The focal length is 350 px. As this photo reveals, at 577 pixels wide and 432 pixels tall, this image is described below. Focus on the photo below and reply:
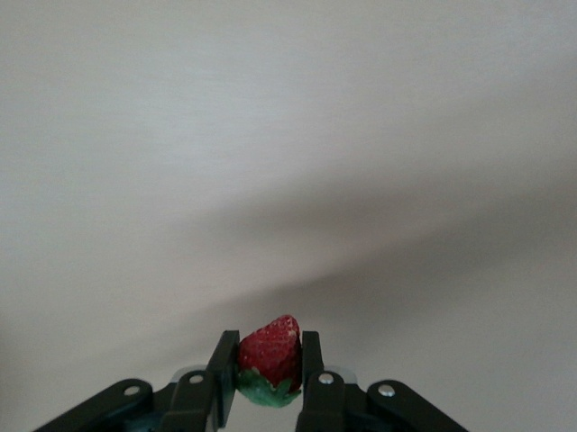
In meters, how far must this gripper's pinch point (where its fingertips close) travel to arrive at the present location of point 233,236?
0.091

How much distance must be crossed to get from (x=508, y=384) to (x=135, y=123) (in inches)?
12.70

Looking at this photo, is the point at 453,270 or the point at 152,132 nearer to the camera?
the point at 152,132

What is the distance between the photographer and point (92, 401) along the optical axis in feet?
0.338

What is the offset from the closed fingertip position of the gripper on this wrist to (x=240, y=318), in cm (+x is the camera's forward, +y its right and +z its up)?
(8.0, -2.5, -0.7)

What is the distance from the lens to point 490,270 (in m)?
0.243

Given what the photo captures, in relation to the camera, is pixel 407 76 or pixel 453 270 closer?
pixel 407 76

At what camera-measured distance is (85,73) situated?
214mm

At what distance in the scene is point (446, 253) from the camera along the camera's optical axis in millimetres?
240

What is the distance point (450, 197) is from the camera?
0.233 metres

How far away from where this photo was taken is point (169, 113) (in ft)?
0.719

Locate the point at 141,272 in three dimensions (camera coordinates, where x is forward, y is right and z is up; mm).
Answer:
(236, -101, -36)

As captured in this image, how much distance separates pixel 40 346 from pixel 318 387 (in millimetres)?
230

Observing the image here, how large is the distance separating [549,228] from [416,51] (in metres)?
0.151

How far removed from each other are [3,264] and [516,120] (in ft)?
1.158

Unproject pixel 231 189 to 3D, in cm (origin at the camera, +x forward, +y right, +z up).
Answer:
(22.8, -3.9, 2.0)

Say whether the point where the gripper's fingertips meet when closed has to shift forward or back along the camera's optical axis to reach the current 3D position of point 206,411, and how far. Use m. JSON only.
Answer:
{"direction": "back", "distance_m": 0.070}

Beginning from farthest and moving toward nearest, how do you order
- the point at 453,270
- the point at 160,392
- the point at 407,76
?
the point at 453,270, the point at 407,76, the point at 160,392

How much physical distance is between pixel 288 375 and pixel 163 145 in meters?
0.160

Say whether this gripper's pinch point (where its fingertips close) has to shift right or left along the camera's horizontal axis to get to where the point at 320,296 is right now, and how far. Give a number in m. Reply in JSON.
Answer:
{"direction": "right", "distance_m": 0.031}

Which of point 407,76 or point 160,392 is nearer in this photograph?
point 160,392

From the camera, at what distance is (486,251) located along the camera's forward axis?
241mm

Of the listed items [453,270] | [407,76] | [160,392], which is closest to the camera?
[160,392]

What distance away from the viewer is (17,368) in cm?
24.6

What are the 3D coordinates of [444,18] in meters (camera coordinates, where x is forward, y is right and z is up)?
(0.214, 0.095, 0.125)

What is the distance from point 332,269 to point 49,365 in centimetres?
21.2

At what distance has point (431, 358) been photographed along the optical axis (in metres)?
0.254
